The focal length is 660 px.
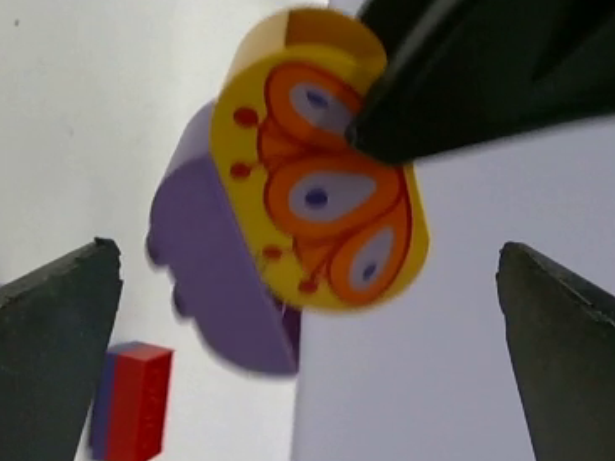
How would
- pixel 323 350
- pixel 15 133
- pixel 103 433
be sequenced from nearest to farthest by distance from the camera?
pixel 15 133 → pixel 103 433 → pixel 323 350

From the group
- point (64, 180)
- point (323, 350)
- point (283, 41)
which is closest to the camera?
point (283, 41)

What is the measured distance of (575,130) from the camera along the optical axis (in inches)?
23.73

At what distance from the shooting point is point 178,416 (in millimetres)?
497

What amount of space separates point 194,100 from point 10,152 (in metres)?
0.16

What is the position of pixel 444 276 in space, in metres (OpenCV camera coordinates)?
(0.138, 0.046, 0.669)

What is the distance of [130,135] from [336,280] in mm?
275

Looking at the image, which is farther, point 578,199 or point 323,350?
point 323,350

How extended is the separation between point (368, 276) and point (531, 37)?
0.06 m

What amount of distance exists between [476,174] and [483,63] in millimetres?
547

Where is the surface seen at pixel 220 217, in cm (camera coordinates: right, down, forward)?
(-1.8, -0.3, 13.6)

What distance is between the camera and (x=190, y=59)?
0.44m

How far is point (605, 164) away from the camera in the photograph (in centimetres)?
59.8

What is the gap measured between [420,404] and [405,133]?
0.62m

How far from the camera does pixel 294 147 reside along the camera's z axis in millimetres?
127

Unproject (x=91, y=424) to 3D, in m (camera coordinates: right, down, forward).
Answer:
(-0.124, 0.111, 0.393)

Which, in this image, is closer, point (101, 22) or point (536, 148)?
point (101, 22)

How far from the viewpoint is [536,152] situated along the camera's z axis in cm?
61.8

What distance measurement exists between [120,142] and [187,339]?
0.17 meters

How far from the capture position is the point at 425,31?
0.11 meters

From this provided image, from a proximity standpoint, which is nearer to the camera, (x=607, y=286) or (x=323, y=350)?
(x=607, y=286)

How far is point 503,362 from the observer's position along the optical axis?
2.168 ft

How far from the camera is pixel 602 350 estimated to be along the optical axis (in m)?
0.09
